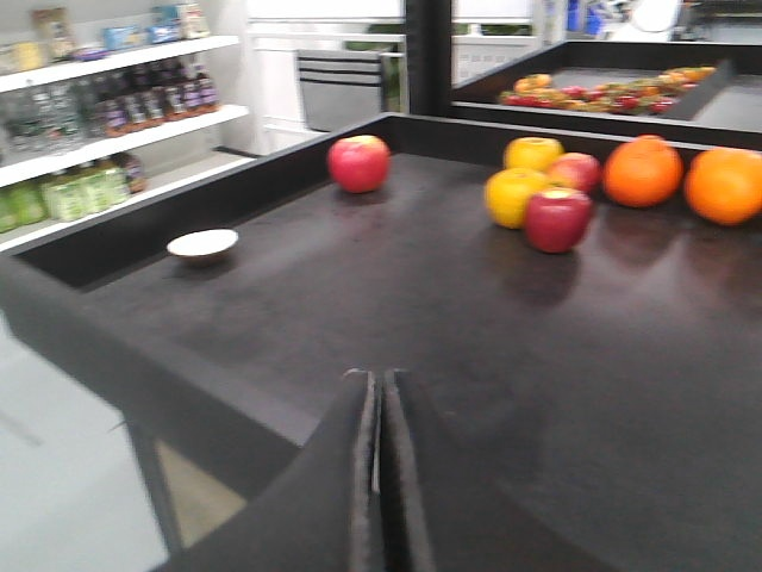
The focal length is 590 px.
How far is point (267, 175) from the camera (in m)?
0.933
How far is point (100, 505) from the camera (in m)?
1.338
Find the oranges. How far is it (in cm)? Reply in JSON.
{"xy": [644, 171], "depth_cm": 79.4}
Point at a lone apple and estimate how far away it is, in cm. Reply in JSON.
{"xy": [358, 163], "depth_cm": 92.8}
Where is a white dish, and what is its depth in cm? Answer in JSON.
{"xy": [201, 246], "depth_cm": 74.7}
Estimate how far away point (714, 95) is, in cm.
132.7
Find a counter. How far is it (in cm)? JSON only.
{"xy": [356, 299], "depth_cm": 64.8}
